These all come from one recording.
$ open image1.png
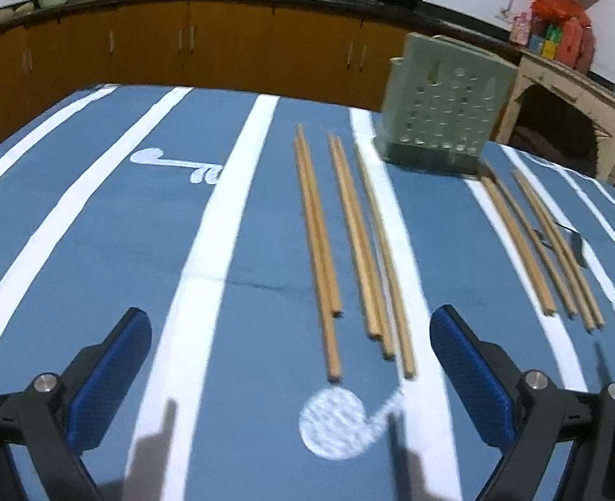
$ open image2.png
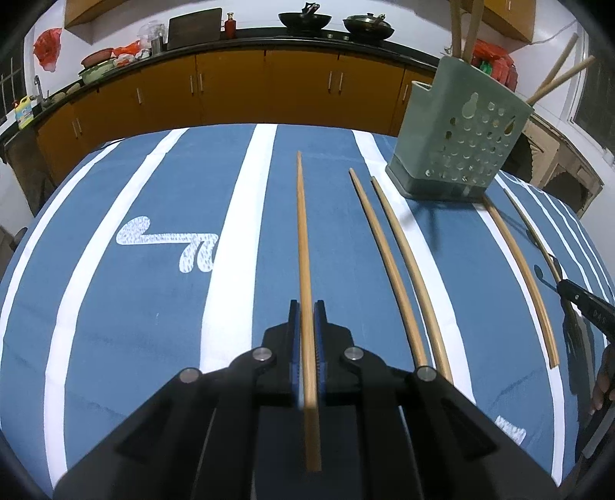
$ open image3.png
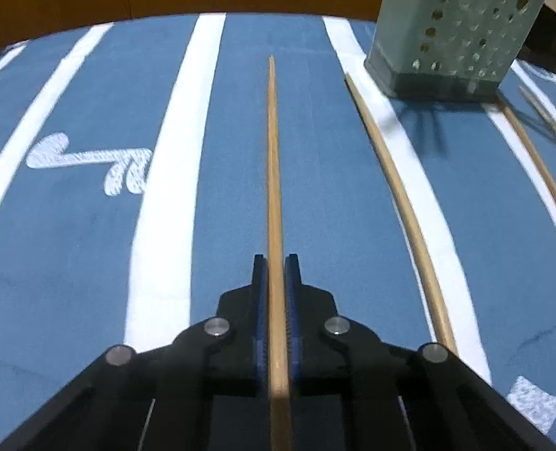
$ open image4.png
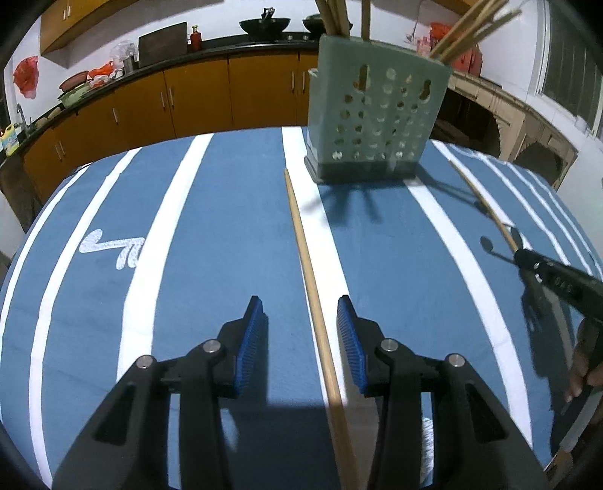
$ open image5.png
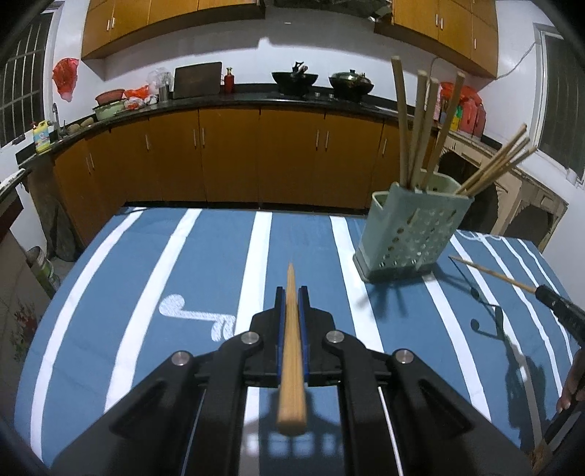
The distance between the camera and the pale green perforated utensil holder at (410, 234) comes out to 10 inches.
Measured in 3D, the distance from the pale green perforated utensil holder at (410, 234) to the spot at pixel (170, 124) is 59 inches.
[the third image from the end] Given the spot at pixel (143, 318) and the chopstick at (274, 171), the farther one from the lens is the chopstick at (274, 171).
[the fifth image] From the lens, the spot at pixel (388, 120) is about 46 inches away.
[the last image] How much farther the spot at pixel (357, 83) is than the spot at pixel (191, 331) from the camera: 38 inches.
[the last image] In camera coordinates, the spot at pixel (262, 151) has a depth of 52 inches.
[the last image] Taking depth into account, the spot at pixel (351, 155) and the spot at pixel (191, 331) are 55 inches apart.
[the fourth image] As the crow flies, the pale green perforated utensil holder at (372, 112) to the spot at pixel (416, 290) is 6 inches.
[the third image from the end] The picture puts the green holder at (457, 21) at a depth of 6 inches.
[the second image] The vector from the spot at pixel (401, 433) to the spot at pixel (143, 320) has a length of 6 inches.
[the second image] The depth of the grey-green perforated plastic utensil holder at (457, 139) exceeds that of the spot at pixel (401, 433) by 5 inches.
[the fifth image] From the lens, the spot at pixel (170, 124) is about 45 inches away.
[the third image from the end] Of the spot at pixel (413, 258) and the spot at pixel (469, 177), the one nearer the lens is the spot at pixel (413, 258).
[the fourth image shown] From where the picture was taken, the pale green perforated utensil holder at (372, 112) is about 7 inches away.
